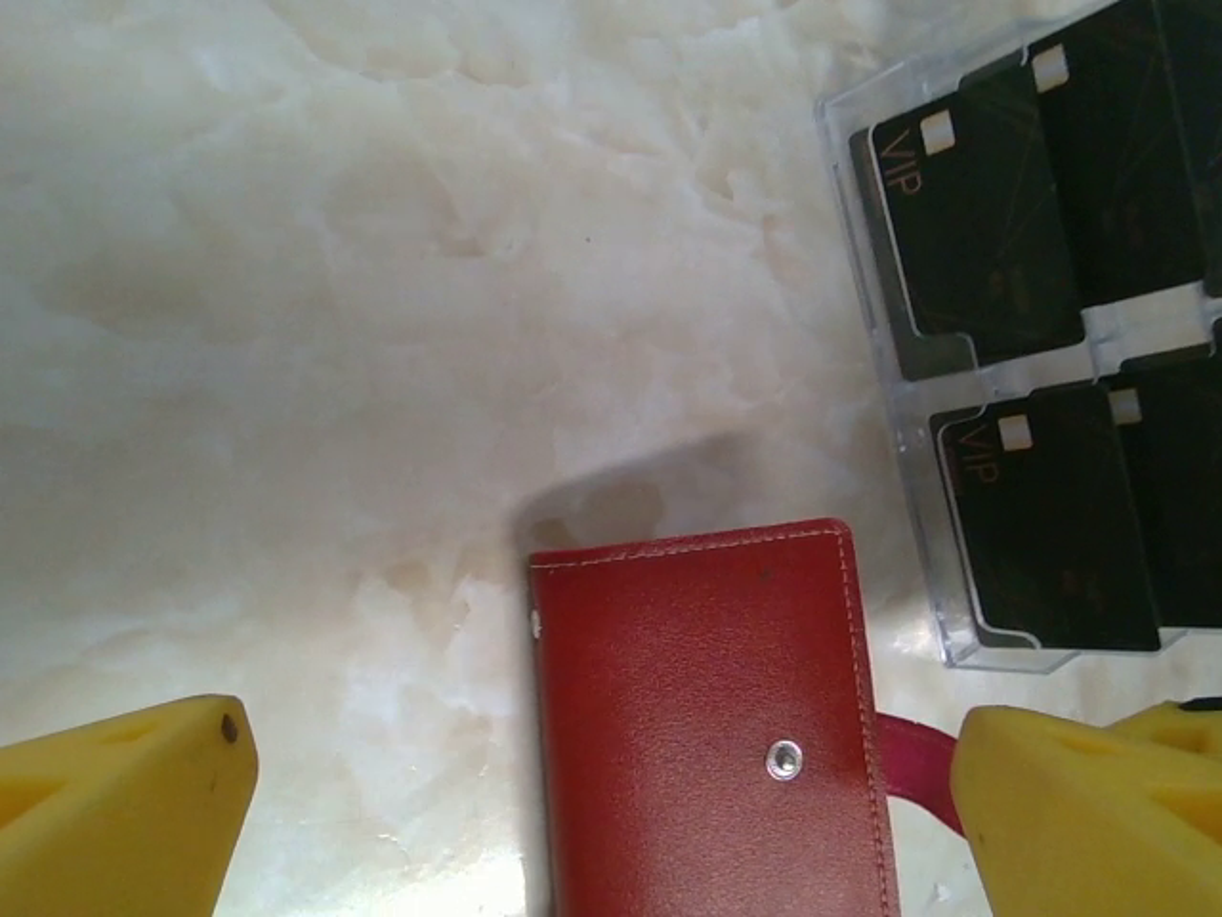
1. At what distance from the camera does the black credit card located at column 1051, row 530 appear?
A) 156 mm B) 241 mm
B
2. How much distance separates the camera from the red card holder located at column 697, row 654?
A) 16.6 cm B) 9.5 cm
A
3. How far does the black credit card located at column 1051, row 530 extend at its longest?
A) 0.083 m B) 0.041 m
A
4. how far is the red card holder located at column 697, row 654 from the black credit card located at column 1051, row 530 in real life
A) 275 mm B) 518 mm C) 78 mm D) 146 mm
D
